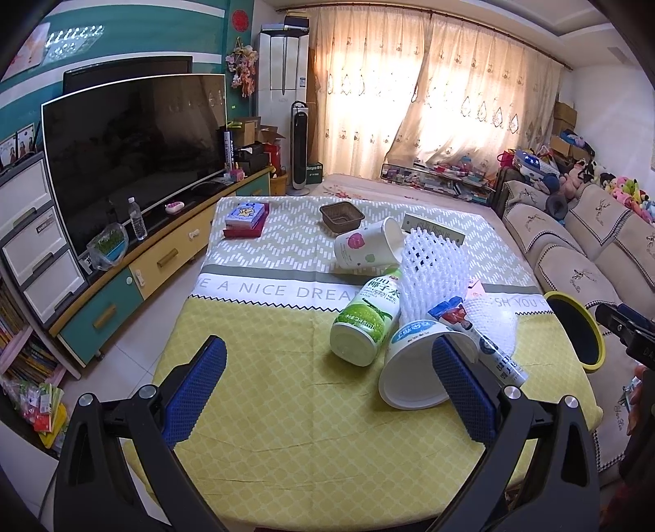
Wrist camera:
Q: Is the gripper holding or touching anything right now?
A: No, the jaws are open and nothing is held between them.
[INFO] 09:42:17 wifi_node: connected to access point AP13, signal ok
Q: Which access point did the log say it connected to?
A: AP13
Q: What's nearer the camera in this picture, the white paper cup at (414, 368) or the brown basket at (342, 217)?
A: white paper cup
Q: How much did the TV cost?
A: Can't tell from the photo.
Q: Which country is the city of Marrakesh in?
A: Marrakesh is in Morocco.
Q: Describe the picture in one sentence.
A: A living room seen from a gripper camera, with a cloth-covered table holding paper tubs, a green-and-white bottle and other small items, a TV on the left and a beige sofa on the right.
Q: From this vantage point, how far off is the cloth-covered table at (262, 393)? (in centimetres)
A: 21.7
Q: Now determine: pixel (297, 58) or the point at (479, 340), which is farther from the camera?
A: pixel (297, 58)
